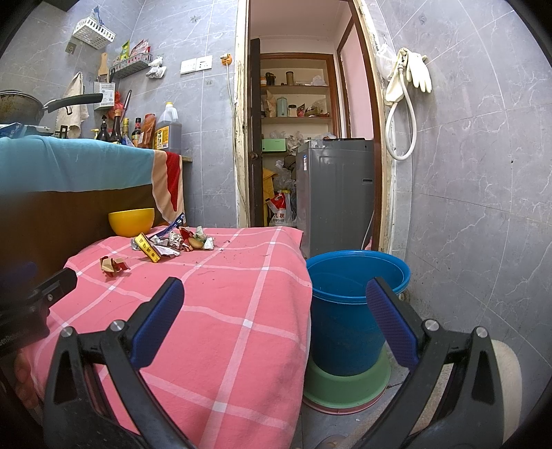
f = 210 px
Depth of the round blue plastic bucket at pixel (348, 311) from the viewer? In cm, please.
34.4 centimeters
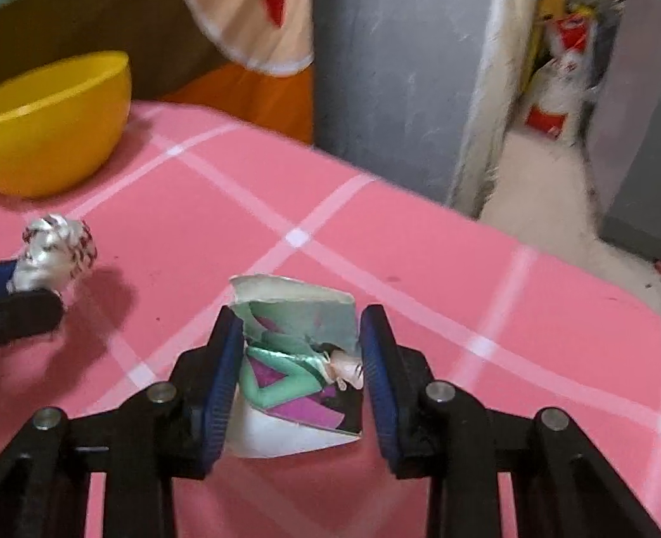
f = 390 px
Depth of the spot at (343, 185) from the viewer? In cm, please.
22.3 centimeters
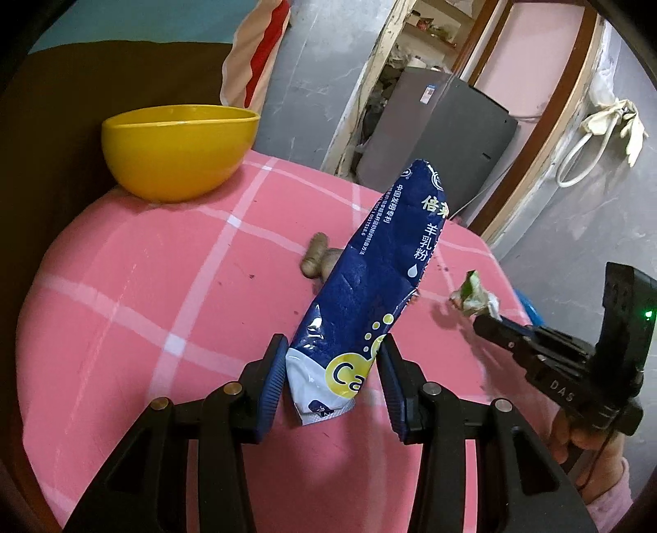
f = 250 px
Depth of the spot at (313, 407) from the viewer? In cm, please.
9.7 centimeters
